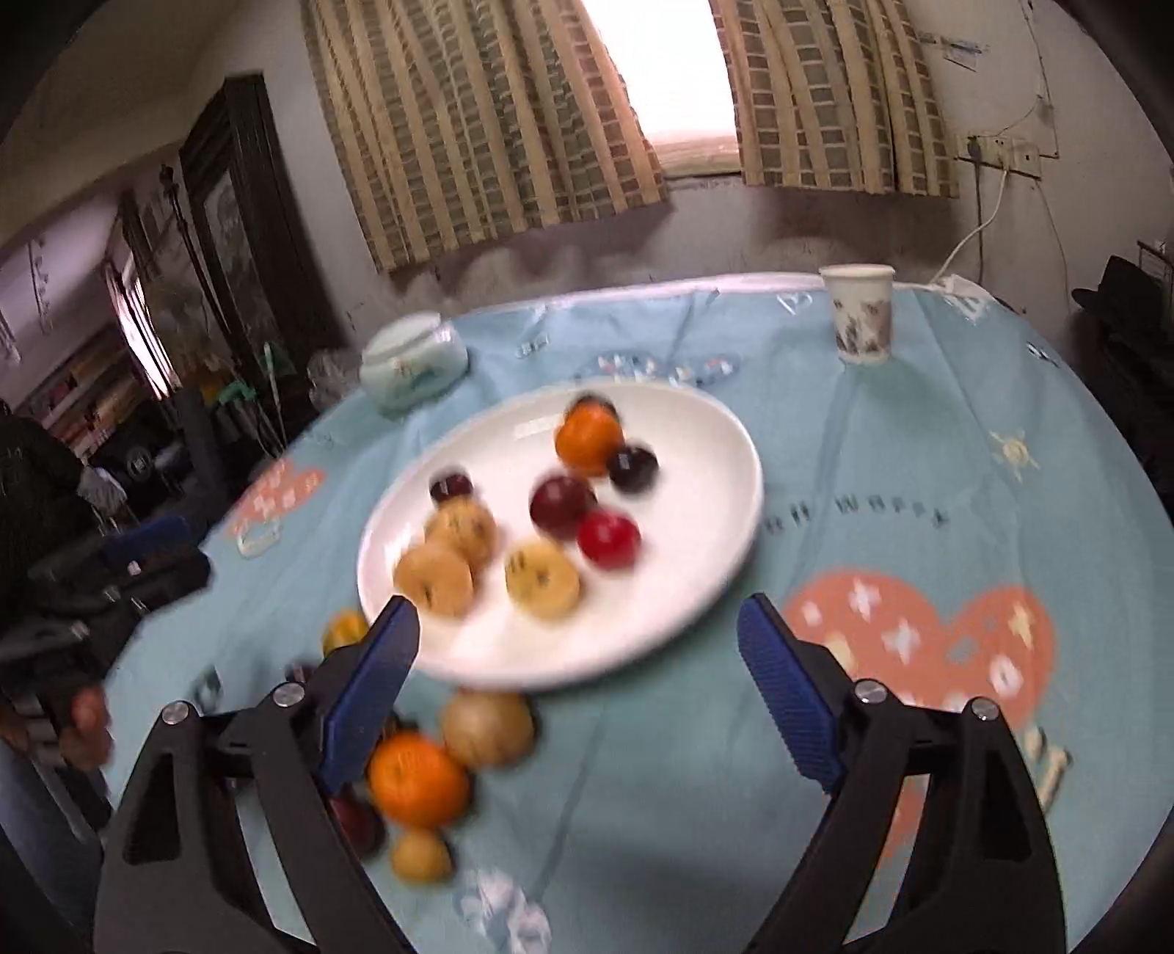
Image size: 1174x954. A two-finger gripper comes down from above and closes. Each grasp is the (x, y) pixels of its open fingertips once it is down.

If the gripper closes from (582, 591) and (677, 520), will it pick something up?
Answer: No

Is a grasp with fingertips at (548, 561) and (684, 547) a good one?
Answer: No

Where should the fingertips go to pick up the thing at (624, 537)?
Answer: [[626, 607], [635, 510]]

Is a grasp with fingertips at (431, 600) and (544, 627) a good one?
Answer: No

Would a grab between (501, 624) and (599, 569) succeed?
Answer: Yes

